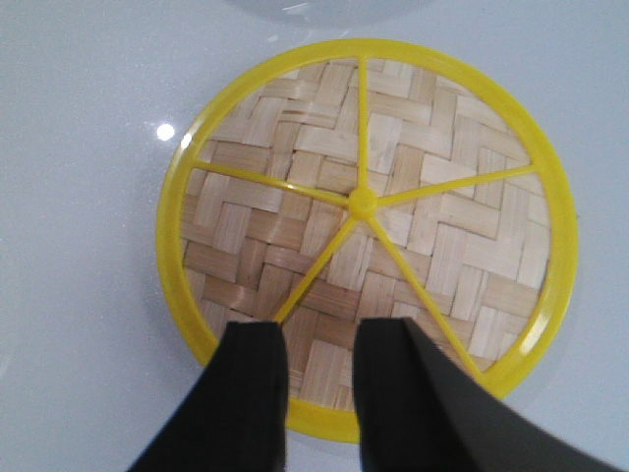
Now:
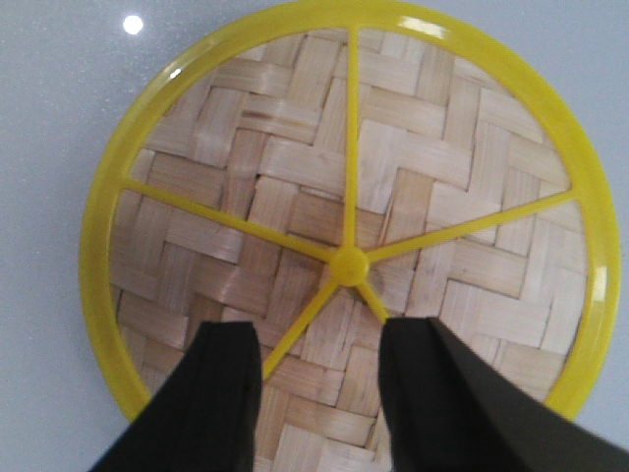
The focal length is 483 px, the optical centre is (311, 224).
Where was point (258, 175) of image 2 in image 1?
[294, 150]
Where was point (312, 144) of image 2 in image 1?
[333, 128]
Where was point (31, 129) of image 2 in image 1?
[123, 136]
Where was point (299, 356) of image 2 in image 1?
[325, 280]
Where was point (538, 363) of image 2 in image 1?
[516, 293]
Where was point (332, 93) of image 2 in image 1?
[348, 97]
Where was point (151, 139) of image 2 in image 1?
[215, 133]
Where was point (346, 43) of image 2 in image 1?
[357, 67]
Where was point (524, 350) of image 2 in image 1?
[503, 281]
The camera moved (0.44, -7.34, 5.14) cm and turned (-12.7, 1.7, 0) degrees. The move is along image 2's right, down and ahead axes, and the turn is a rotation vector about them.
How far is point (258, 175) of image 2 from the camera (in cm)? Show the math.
In image 1: (294, 150)
Lens distortion: small
Corrected for the turn = (294, 150) rotated by (12.7, -1.7, 0) degrees = (278, 34)
Shift in y = 34 − 175 = -141 px
Pixels from centre = 34 − 224 = -190 px
Depth = (focal length × move down − pixels from centre × move ahead) ÷ shift = (483 × (-7.34) − (-190) × 5.14) ÷ (-141) = (-3545.22 − (-976.6)) ÷ (-141) = -2568.62 ÷ (-141) = 18.2 cm
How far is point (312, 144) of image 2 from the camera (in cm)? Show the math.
In image 1: (333, 128)
Lens distortion: small
Corrected for the turn = (333, 128) rotated by (12.7, -1.7, 0) degrees = (320, 10)
Shift in y = 10 − 144 = -134 px
Pixels from centre = 10 − 224 = -214 px
Depth = (focal length × move down − pixels from centre × move ahead) ÷ shift = (483 × (-7.34) − (-214) × 5.14) ÷ (-134) = (-3545.22 − (-1099.96)) ÷ (-134) = -2445.26 ÷ (-134) = 18.2 cm
